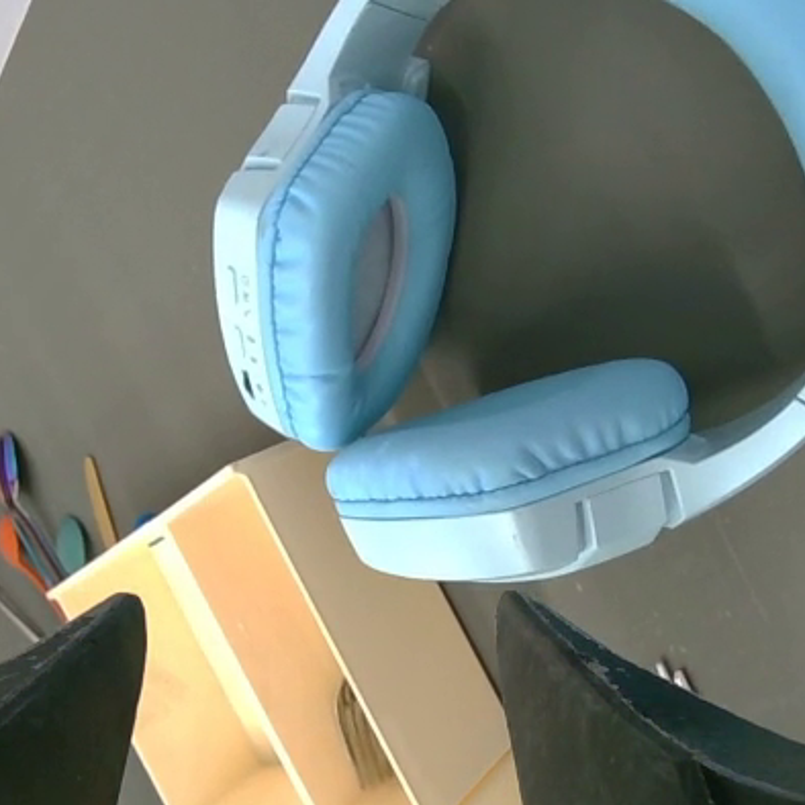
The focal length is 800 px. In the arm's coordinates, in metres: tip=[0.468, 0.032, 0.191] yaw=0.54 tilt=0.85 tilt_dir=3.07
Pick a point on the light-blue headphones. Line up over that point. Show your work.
Light-blue headphones: pixel (546, 479)
Going straight down, the gripper lands at: (541, 479)
Error right in the image ≈ 0.000 m
Error up in the image ≈ -0.001 m
Image right, in the arm's axes = (cos(yaw), sin(yaw)) = (cos(0.54), sin(0.54)) = (0.858, 0.514)
Image up, in the arm's axes = (-sin(yaw), cos(yaw)) = (-0.514, 0.858)
Move = error right * image right + error up * image up = 0.000 * (0.858, 0.514) + (-0.001) * (-0.514, 0.858) = (0.001, -0.001) m
Goal = tip + move = (0.468, 0.032) + (0.001, -0.001) = (0.469, 0.031) m
Distance to move = sqrt(0.001^2 + (-0.001)^2) = 0.001 m
Lined up already (within 0.02 m)? 0.001 < 0.02, so yes
